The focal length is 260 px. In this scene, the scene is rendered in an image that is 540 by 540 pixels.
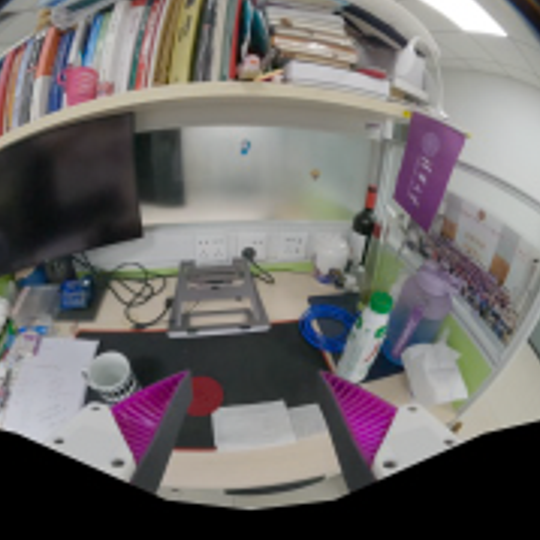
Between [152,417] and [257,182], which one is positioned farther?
[257,182]

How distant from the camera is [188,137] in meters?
0.58

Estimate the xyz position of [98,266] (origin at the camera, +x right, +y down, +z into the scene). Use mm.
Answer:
(-527, -10, 688)

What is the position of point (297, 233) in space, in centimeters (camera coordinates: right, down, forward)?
(8.0, -10.5, 76.0)

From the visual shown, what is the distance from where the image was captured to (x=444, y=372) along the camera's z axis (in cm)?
38.1

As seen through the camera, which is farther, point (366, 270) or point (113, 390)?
point (366, 270)

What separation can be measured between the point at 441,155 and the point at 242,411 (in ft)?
1.84

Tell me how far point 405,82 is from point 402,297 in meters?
0.52

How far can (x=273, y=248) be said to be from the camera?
77.1 cm

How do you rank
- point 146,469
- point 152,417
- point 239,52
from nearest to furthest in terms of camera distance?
point 146,469, point 152,417, point 239,52

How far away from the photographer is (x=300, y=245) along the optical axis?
0.79 meters

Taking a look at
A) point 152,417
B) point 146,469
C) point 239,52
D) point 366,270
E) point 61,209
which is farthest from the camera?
point 366,270

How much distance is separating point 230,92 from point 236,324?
0.48 metres

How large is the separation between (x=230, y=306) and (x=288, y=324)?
155mm

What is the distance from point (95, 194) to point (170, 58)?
0.35m

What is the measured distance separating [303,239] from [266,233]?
11.3 centimetres

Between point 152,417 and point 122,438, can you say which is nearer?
point 122,438

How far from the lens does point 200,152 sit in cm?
61.0

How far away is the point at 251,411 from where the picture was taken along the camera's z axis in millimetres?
418

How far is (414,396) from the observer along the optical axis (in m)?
0.43

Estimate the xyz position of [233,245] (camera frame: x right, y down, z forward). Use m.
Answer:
(-0.102, -0.068, 0.737)

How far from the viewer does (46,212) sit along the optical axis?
17.47 inches

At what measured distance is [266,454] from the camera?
352 millimetres
